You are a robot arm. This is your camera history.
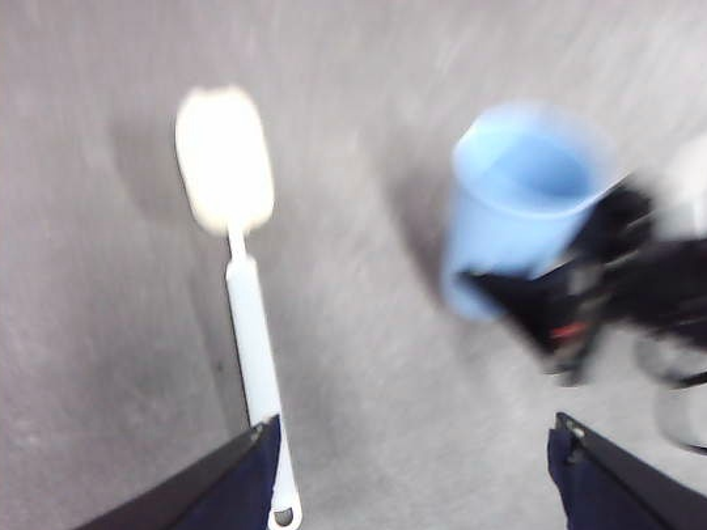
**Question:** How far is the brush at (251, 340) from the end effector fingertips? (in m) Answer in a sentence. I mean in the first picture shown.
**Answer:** Measured from the fingertips, the brush at (251, 340) is 0.247 m away.

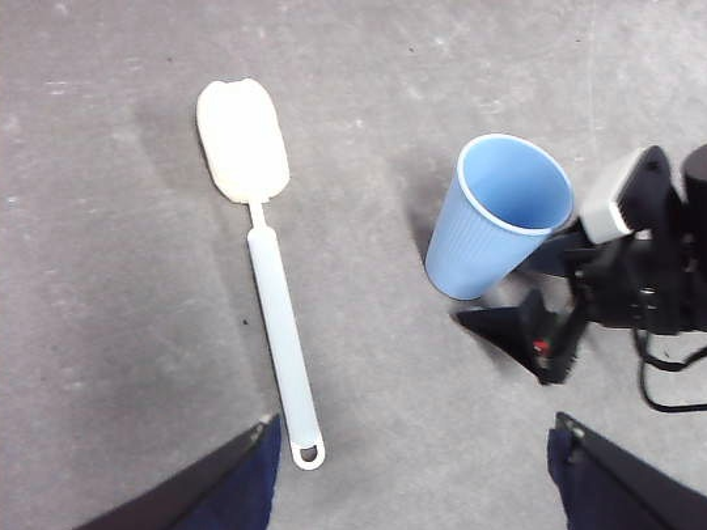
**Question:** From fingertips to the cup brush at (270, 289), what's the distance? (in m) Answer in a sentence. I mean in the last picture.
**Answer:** Distance from the claw tips to the cup brush at (270, 289) is estimated at 0.280 m.

